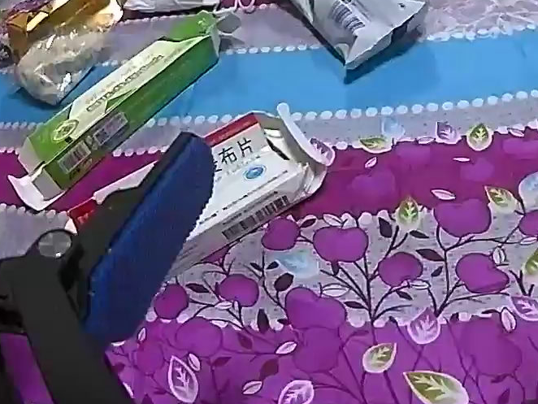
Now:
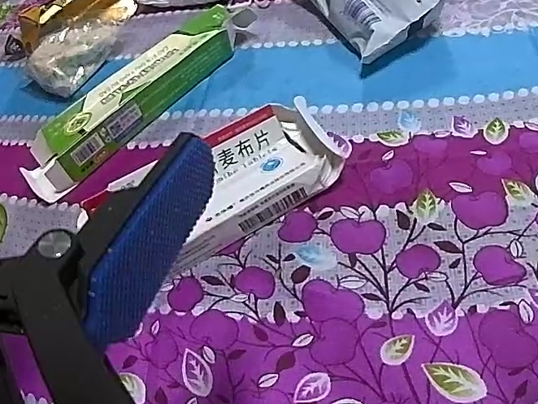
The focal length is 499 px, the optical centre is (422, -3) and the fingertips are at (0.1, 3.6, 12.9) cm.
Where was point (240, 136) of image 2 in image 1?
[223, 144]
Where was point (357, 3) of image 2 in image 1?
[340, 8]
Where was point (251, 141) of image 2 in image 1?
[234, 149]
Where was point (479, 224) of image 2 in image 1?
[461, 232]
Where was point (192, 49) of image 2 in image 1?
[176, 56]
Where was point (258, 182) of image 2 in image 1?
[241, 190]
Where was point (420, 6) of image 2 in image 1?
[403, 11]
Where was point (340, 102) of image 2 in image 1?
[324, 108]
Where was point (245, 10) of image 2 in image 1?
[230, 15]
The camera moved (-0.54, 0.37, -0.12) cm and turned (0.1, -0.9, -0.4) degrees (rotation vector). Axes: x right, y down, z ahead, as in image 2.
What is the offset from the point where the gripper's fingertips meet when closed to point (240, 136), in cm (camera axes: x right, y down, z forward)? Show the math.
Match in image 1: (223, 144)
Lens distortion: too large to triangulate
Depth by eye ≈ 24.2 cm
Right of the camera ≈ -9.5 cm
Down from the camera ≈ 7.3 cm
Offset = (right, down, depth) - fingertips = (-9.5, 7.3, 24.2) - (0.1, 3.6, 12.9) = (-9.6, 3.7, 11.3) cm
If I closed now, would that point be between the fingertips? no
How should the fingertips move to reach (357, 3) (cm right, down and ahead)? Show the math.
Match in image 1: (340, 8)
Lens distortion: small
Corrected for the turn = (340, 8) rotated by (-0.1, 0.9, 0.4) degrees = (348, 8)
Disparity in x = 348 - 357 = -9 px, too small to triangulate
Depth by eye ≈ 32.0 cm
Right of the camera = (x - centre x) × depth / focal length = (357 - 422) × 32.0 / 499 = -4.2 cm
Down from the camera = (y - centre y) × depth / focal length = (3 - (-3)) × 32.0 / 499 = 0.4 cm
Offset = (right, down, depth) - fingertips = (-4.2, 0.4, 32.0) - (0.1, 3.6, 12.9) = (-4.3, -3.2, 19.1) cm
If I closed now, would that point be between the fingertips? no
